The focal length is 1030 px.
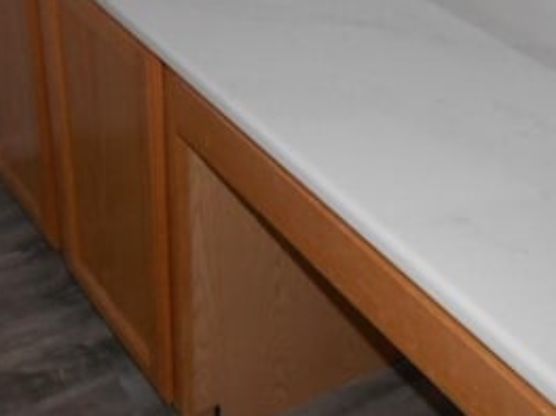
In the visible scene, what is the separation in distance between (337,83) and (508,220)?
0.30 meters

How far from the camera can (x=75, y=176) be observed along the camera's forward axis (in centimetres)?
182

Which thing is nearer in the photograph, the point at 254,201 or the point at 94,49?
the point at 254,201

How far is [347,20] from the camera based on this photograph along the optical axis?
135cm

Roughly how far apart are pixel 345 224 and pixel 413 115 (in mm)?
172

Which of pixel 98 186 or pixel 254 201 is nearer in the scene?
pixel 254 201

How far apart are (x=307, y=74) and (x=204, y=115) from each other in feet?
0.48

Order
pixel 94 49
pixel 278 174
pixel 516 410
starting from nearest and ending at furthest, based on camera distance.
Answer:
pixel 516 410
pixel 278 174
pixel 94 49

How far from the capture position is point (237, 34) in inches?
51.9

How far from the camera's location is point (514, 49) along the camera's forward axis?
1289 millimetres

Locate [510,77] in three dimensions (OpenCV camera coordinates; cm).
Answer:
(27, -15, 123)

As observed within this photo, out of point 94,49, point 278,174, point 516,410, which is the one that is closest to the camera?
point 516,410

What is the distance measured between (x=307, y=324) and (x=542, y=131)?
705 millimetres

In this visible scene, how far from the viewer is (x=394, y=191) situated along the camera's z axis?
104cm

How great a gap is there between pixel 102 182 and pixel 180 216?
27 cm

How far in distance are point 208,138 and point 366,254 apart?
0.34 metres

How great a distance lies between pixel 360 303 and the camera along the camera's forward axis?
1086 mm

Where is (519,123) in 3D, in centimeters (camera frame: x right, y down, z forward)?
(26, -9, 114)

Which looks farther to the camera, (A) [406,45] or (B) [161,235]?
(B) [161,235]

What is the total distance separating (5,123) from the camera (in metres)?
2.15

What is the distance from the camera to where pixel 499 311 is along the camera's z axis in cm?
91

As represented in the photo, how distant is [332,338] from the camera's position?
1808 millimetres

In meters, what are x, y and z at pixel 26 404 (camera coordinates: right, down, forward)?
(-0.45, 0.35, 1.86)
